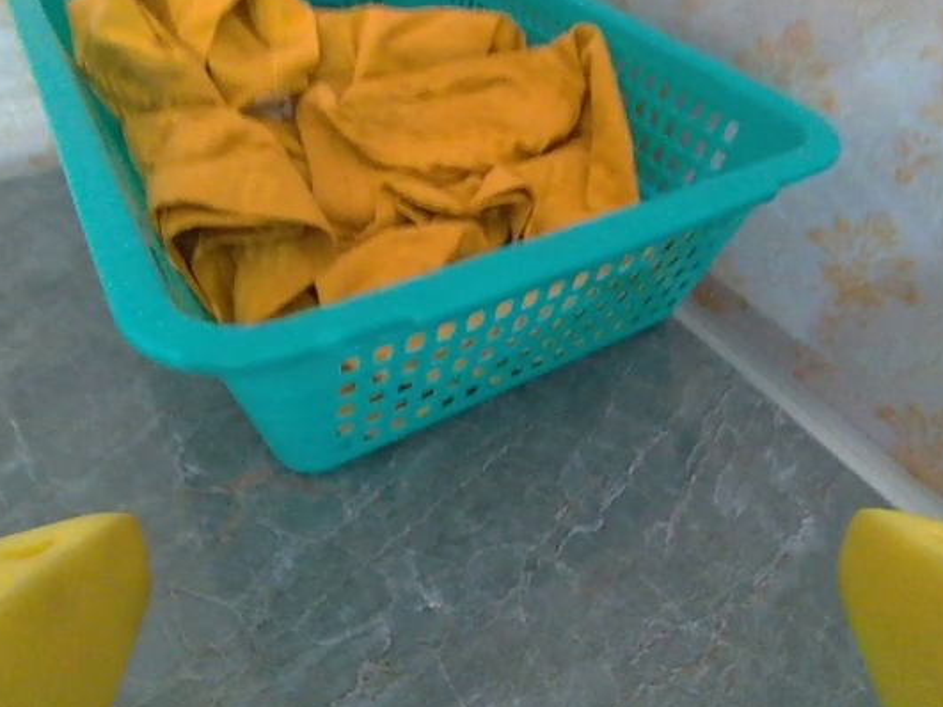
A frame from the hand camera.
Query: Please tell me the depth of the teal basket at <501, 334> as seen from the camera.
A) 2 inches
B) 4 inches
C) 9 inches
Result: C) 9 inches
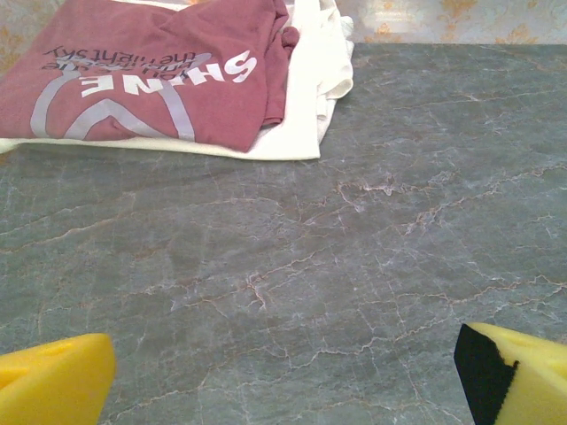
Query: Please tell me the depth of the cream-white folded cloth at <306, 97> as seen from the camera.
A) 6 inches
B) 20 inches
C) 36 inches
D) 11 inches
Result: D) 11 inches
